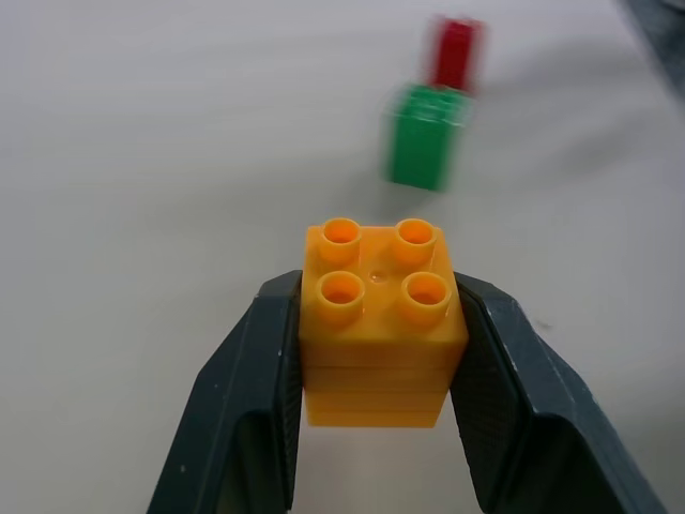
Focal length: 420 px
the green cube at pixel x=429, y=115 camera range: 20 cm.
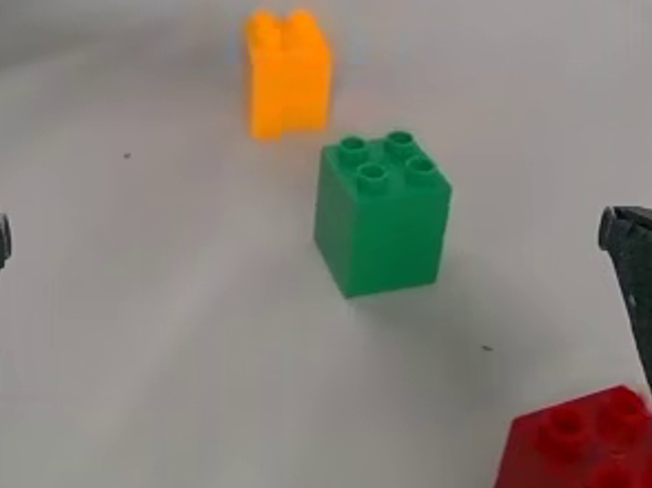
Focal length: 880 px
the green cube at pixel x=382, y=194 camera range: 25 cm.
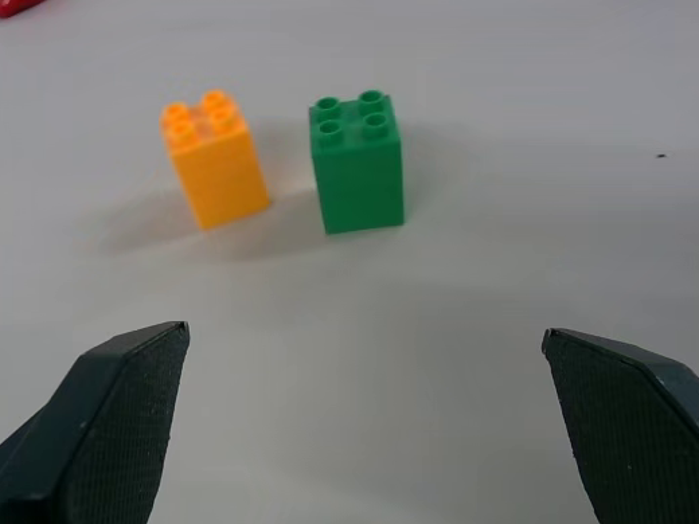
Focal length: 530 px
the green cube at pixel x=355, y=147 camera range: 19 cm.
